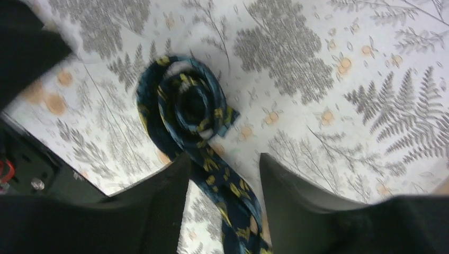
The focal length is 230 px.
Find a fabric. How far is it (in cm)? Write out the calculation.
Pixel: (184, 109)
Edge pixels: (154, 62), (261, 231)
Size in pixels = sqrt((261 - 154)**2 + (231 - 62)**2) = 200 px
Actual size ~ 21.8 cm
Distance = focal length * actual size / size in pixels = 230 * 21.8 / 200 = 25.1 cm
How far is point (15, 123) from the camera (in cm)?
32.0
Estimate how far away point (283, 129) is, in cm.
27.0
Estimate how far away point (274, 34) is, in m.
0.253
